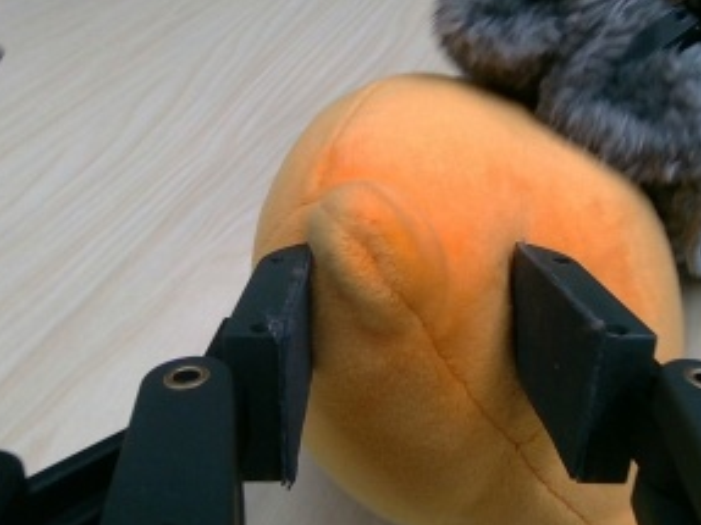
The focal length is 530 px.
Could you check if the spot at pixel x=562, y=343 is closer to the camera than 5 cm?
No
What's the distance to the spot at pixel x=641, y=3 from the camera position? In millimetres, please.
130
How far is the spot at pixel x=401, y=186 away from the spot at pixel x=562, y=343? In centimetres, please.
5.0
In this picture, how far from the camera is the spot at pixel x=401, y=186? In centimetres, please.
11.5
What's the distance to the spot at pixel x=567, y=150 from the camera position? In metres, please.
0.132
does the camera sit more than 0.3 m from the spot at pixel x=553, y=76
No
